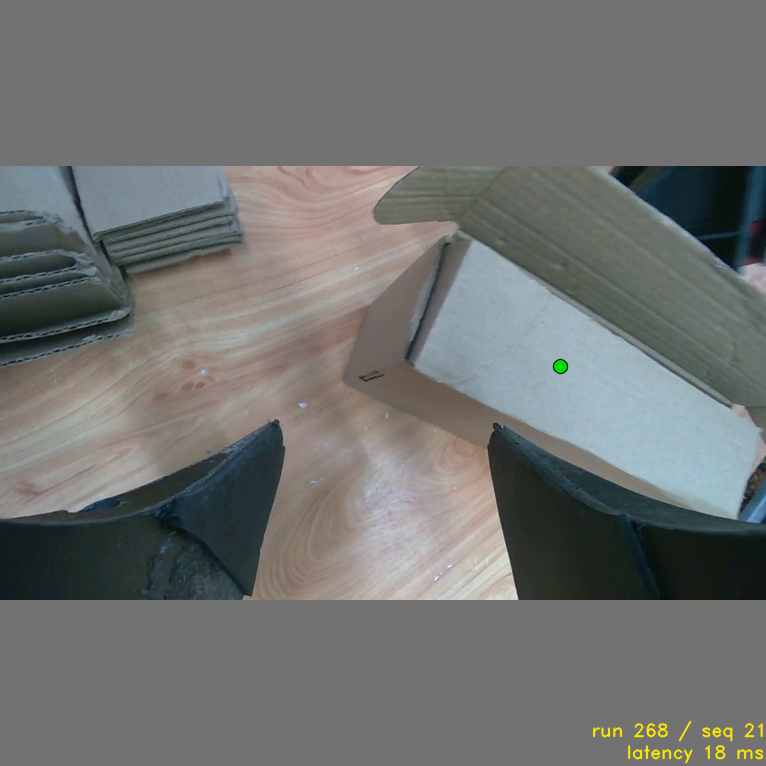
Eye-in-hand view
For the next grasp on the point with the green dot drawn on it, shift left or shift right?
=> Right
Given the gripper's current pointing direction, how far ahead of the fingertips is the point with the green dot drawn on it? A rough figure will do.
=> 19 mm
